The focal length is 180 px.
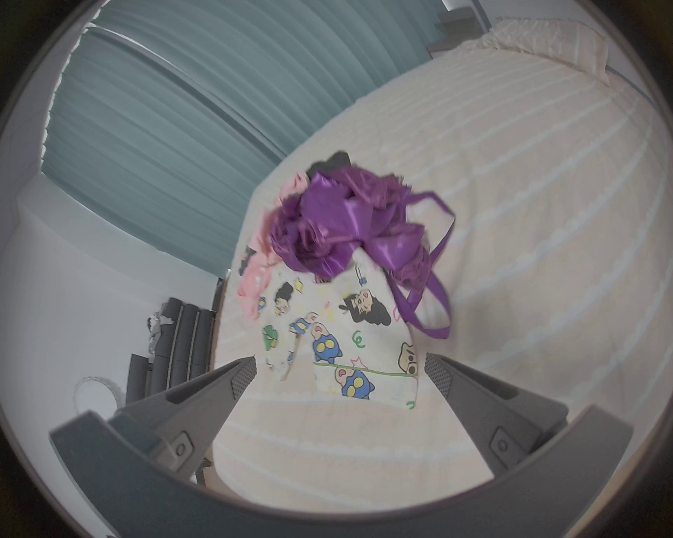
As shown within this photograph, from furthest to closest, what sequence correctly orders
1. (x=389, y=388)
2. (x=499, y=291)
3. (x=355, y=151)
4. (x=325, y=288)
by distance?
(x=355, y=151) → (x=325, y=288) → (x=389, y=388) → (x=499, y=291)

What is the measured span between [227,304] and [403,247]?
636 mm

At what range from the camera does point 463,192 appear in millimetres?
222

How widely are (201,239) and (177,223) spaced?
0.937 ft

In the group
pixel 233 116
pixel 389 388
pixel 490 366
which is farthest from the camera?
pixel 233 116

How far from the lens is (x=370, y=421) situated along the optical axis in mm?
173

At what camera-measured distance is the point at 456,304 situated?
178 millimetres

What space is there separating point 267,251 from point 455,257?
291 millimetres

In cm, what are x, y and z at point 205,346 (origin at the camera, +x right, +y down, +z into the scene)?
(-128.5, 77.4, 146.4)

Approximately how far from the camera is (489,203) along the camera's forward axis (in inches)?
7.51

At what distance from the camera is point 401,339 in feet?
0.651

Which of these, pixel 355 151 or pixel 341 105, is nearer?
pixel 355 151

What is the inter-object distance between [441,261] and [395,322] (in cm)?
9.6

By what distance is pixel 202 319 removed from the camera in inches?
62.24

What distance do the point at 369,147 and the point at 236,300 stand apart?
0.614m

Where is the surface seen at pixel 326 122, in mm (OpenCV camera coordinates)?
(-61, -1001, 1031)

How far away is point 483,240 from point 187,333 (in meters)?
2.111

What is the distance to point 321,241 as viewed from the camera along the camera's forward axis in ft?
0.777

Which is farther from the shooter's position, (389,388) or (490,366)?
(389,388)

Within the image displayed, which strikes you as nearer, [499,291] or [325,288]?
[499,291]

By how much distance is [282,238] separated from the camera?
0.280m

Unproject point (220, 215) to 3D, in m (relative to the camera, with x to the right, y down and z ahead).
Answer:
(-1.048, -0.484, 1.439)

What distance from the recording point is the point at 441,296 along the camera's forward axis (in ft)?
0.620
